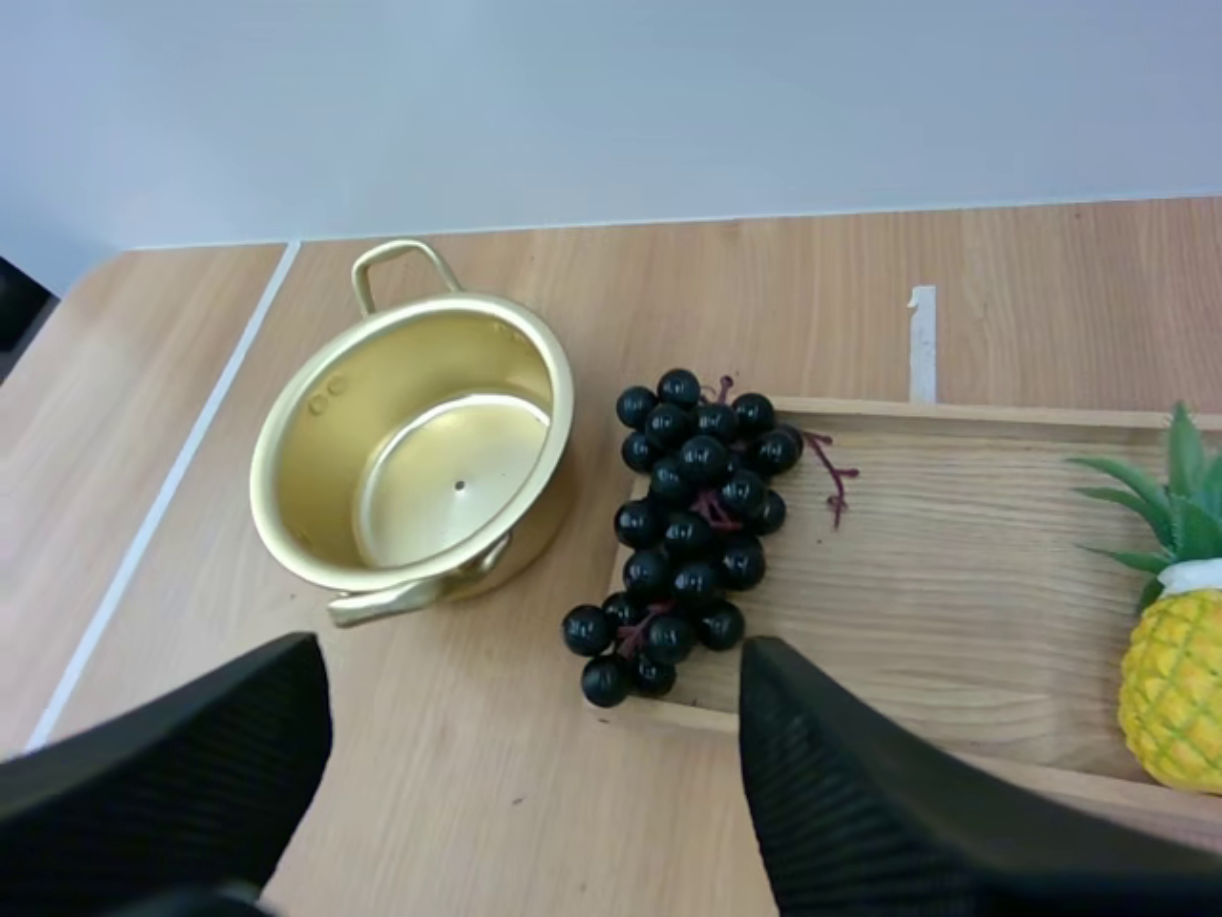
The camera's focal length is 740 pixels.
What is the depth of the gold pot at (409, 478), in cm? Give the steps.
True span ≈ 15.9 cm
Edge pixels: (291, 382), (553, 532)
Span in pixels = √((553 − 291)² + (532 − 382)²) = 302 px
Depth = focal length × true span / span in pixels = 740 × 15.9 / 302 = 39.0 cm
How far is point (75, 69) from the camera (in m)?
0.457
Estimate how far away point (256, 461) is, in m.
0.362
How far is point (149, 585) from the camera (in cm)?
43.6
